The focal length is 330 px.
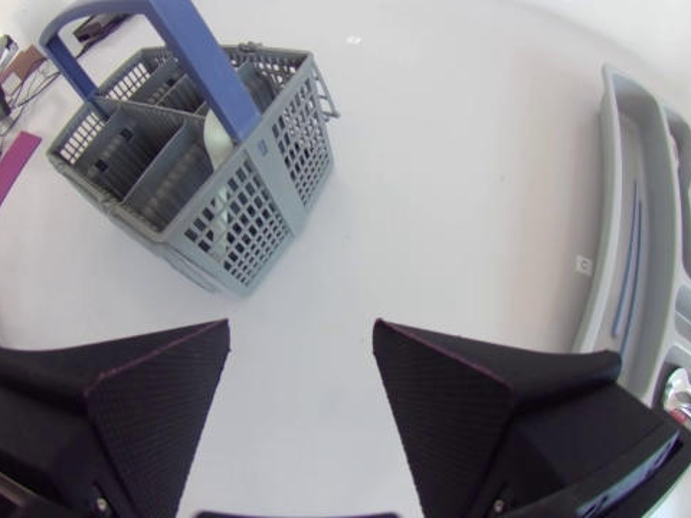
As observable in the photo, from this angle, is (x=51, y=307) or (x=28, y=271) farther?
(x=28, y=271)

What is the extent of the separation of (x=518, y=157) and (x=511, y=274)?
11.8 centimetres

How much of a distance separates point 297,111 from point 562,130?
282 mm

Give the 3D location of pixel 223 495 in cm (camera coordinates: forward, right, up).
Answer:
(18.9, -8.5, -18.3)

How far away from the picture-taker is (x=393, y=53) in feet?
1.133

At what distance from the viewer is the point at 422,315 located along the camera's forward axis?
0.749ft

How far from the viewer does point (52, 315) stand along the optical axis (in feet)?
0.867

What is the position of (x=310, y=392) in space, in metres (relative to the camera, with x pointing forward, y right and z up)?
(0.216, -0.023, -0.094)

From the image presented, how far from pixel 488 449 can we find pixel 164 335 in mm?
79

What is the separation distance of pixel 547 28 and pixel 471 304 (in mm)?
487

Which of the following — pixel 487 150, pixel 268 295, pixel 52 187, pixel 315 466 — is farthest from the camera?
pixel 52 187

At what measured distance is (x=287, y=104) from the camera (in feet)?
0.591

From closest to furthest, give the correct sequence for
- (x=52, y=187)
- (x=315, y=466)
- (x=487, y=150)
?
(x=315, y=466) → (x=487, y=150) → (x=52, y=187)

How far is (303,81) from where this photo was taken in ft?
0.601

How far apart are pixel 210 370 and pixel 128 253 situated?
0.858 ft

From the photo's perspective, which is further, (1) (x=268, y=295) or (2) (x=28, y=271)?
(2) (x=28, y=271)

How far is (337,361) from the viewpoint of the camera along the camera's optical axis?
22.3 cm

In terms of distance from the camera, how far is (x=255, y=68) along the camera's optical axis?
0.680 ft

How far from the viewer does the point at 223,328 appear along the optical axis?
10.4cm

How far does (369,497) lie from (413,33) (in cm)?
50.5

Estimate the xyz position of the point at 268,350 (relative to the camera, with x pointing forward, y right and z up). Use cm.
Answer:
(23.1, -5.6, -6.8)

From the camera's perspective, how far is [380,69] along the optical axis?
33.4cm

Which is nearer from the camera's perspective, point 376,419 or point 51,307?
point 376,419
